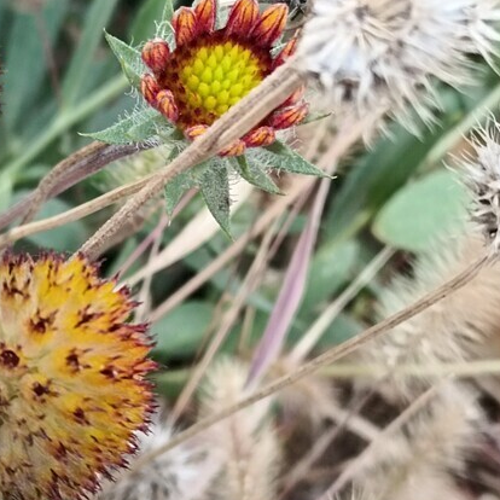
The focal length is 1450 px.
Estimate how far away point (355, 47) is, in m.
0.13
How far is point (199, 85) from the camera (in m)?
0.15
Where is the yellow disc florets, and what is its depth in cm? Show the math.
Location: (45, 375)
Edges: (9, 254), (85, 498)
Apparent span = √((85 - 9)² + (498 - 254)²) = 256 px
True span ≈ 2.5 cm
Distance = focal length × true span / apparent span = 1450 × 2.5 / 256 = 14.2 cm
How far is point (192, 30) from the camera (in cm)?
15.2
